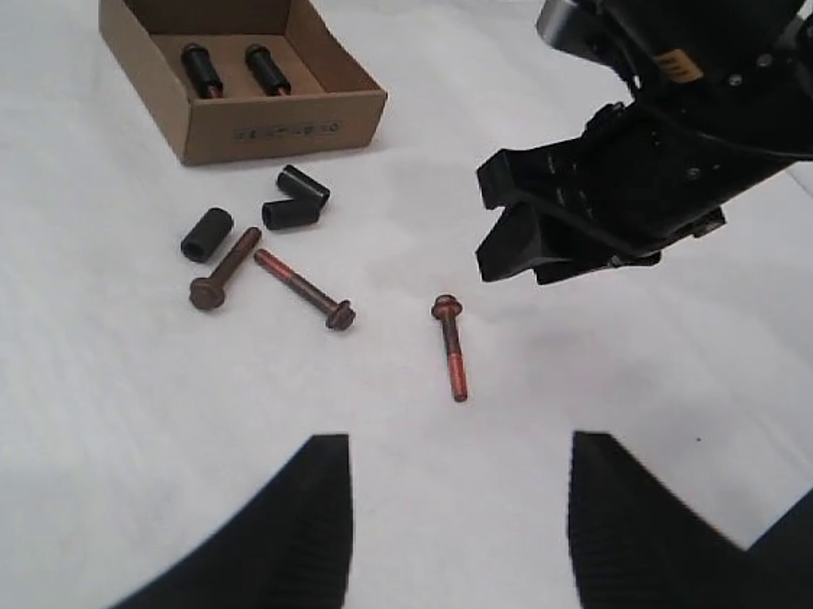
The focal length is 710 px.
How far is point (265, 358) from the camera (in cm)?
40.2
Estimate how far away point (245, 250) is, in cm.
42.6
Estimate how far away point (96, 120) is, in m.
0.46
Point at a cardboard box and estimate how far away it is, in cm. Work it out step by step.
Position in the image: (287, 122)
Edge pixels: (125, 73), (368, 73)
Span in the image = 368 - 125 = 243 px
Physical span ≈ 16.4 cm
Distance = focal length * physical span / span in the image = 710 * 16.4 / 243 = 47.9 cm
